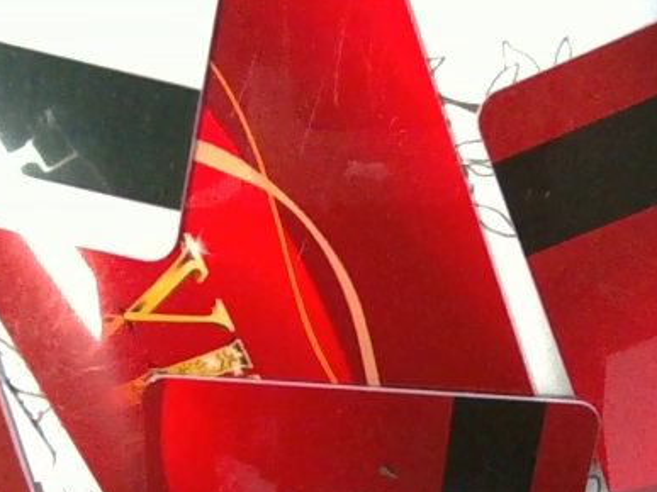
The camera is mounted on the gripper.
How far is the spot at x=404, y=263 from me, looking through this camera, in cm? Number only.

8.0

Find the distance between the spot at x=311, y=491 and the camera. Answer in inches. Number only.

3.4

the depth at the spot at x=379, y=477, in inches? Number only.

3.4

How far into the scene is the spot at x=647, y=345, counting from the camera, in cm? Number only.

8.2

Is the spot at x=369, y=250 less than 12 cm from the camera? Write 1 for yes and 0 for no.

1

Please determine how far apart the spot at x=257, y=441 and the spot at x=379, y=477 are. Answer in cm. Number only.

1.5

